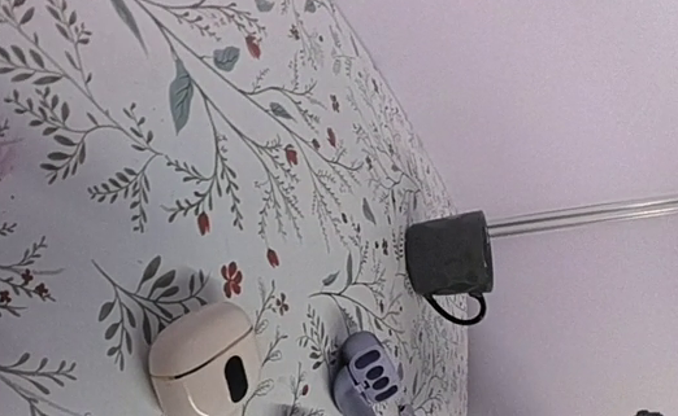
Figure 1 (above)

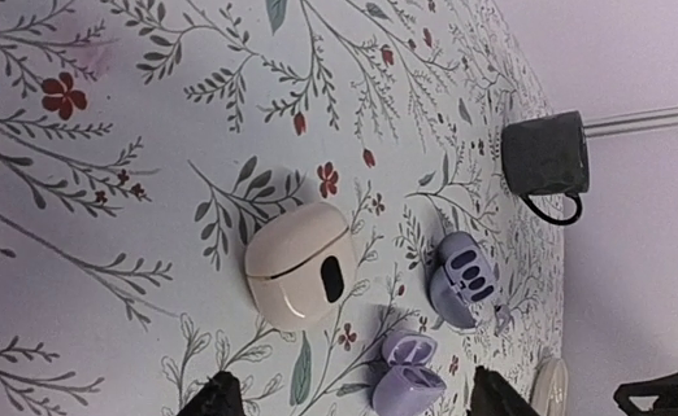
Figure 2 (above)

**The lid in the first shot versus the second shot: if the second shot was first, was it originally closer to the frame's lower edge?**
no

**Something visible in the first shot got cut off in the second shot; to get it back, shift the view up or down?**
up

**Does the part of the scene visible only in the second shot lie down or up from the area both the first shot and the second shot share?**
down

